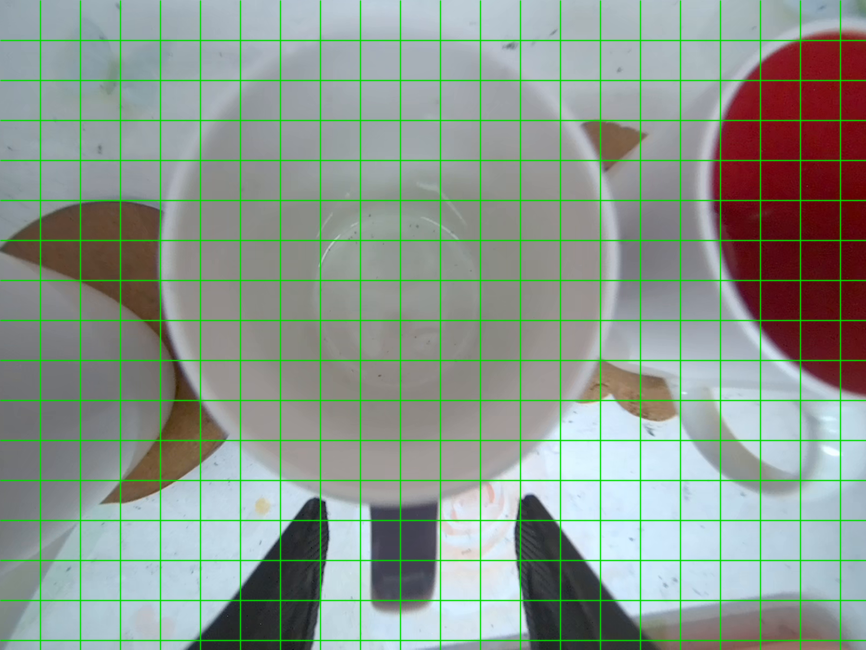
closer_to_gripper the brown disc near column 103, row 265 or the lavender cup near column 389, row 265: the lavender cup
